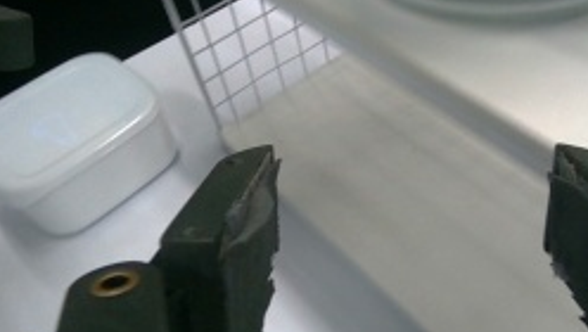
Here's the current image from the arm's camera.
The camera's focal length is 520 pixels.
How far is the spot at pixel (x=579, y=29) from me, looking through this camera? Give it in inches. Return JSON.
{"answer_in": 6}
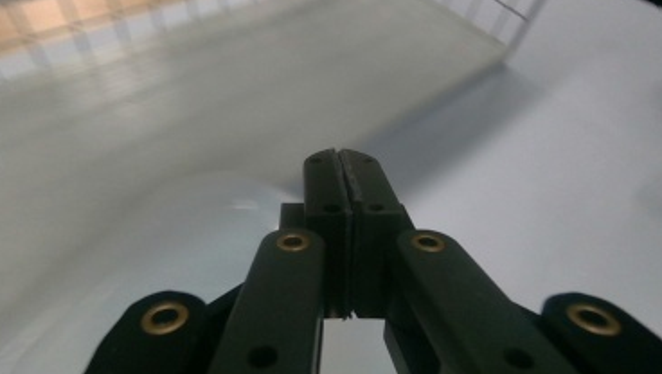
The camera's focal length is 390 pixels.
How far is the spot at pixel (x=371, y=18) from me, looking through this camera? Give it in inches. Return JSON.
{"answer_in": 12}
